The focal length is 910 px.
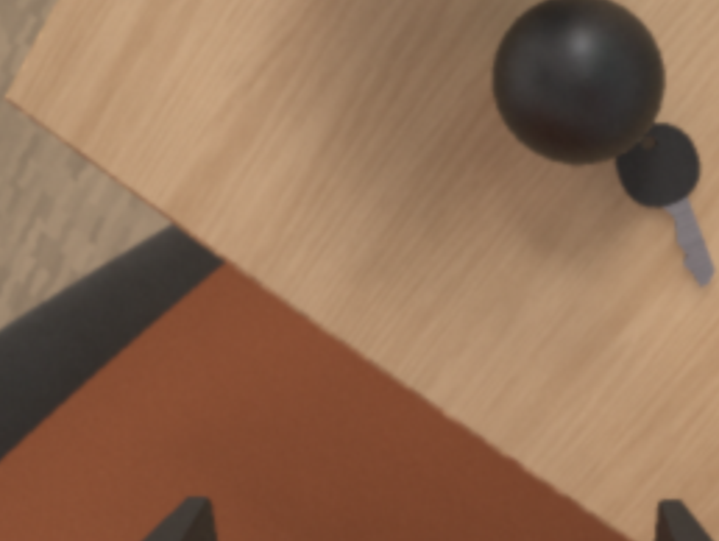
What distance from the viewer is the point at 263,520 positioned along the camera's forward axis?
57.7 centimetres

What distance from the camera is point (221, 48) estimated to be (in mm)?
248

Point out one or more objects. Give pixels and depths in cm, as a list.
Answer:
- key [670,188]: 23.5 cm
- ball [578,79]: 19.4 cm

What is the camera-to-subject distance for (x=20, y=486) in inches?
18.34

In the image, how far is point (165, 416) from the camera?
612 mm

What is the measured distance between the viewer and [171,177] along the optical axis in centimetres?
25.9

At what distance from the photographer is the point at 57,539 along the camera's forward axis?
44.9cm

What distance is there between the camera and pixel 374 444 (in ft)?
2.506
